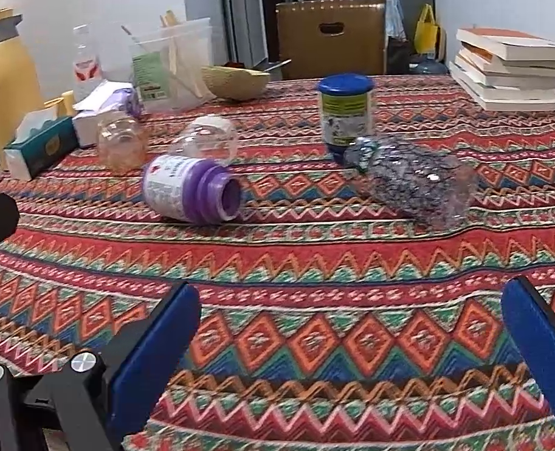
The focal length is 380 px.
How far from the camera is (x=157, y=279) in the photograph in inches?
12.24

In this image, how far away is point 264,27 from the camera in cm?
446.2

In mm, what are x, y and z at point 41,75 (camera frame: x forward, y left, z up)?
(2785, 2284, 1253)

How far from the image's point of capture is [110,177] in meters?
0.504

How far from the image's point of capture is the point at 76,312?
0.287 metres

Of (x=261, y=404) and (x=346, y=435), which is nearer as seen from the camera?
(x=346, y=435)

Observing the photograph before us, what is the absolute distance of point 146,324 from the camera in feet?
0.309

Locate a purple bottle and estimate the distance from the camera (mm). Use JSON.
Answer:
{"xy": [191, 194], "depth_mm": 331}

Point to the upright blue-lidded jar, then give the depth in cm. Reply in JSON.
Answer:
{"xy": [346, 115], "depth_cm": 37.4}

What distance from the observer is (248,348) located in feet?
0.780

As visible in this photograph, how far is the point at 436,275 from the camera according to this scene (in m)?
0.261

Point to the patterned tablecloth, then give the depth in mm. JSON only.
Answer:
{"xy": [355, 258], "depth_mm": 295}

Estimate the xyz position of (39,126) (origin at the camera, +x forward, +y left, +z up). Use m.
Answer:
(0.586, 0.460, 0.161)

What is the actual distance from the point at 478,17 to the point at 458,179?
1.875 metres

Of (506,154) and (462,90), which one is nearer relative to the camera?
(506,154)

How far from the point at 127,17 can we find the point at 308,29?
2.129m

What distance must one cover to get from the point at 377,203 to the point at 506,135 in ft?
0.792

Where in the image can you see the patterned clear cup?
(413, 179)

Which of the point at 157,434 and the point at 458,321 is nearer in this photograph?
the point at 157,434

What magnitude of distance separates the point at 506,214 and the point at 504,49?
1.109 ft

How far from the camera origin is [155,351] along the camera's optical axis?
9.1 centimetres
